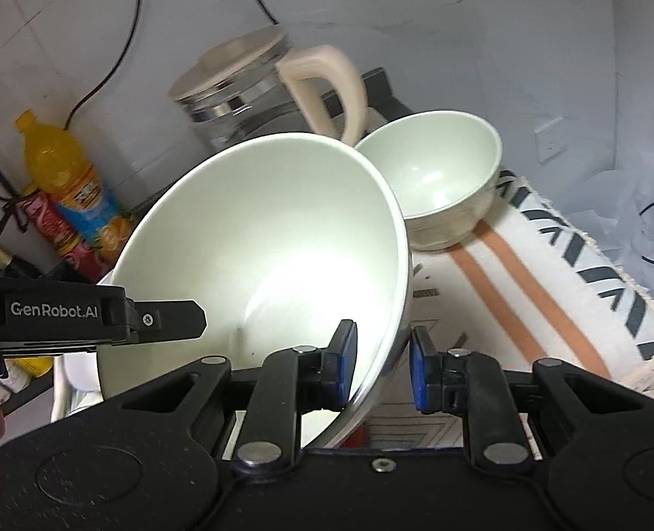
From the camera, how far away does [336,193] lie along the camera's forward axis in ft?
0.583

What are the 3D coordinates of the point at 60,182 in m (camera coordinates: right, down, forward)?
(-0.365, -0.101, 0.476)

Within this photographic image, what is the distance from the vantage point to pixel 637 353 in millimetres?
249

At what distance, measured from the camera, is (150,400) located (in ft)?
0.257

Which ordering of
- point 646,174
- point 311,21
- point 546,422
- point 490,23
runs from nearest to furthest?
point 546,422 < point 311,21 < point 490,23 < point 646,174

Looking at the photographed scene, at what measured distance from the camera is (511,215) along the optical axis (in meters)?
0.369

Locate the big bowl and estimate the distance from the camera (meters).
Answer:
(257, 255), 0.210 meters

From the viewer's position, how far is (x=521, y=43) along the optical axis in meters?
0.637

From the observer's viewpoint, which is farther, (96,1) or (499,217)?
(96,1)

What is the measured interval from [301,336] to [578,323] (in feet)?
0.734

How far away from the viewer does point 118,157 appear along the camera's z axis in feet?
1.882

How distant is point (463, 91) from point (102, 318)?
0.713m

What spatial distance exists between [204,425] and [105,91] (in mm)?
590

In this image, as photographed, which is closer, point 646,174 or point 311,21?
point 311,21

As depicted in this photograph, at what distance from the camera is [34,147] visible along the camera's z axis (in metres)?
0.446

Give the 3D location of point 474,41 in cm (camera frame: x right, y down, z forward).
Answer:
(24.6, -38.5, 61.5)

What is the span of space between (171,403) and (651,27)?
38.07 inches

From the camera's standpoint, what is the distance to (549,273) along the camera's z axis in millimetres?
320
